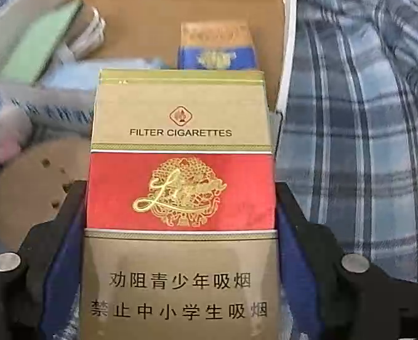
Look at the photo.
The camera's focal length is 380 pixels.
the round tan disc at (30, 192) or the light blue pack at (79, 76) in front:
the round tan disc
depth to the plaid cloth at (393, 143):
21.5 cm
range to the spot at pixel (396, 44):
25.0 cm
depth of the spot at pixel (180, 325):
10.1 cm
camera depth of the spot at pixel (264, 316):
10.4 cm
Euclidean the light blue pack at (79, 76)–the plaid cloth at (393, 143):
20.4 cm
